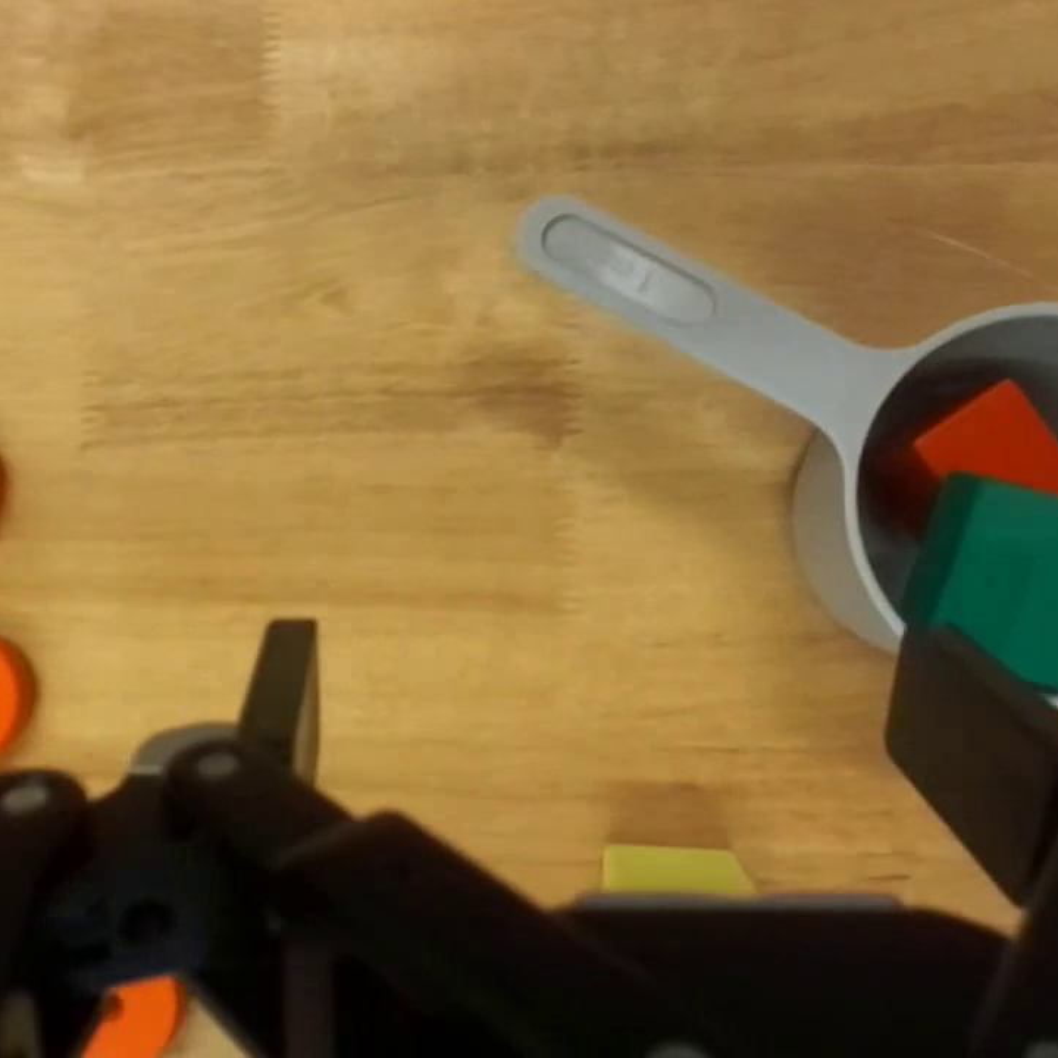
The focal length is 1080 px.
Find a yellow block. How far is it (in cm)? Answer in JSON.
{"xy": [642, 869], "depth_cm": 28.3}
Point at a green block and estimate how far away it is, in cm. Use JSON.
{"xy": [1027, 563], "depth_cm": 21.9}
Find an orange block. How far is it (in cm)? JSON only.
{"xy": [989, 438], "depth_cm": 25.1}
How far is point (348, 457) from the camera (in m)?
0.29
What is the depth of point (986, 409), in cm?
25.1
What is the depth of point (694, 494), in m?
0.29
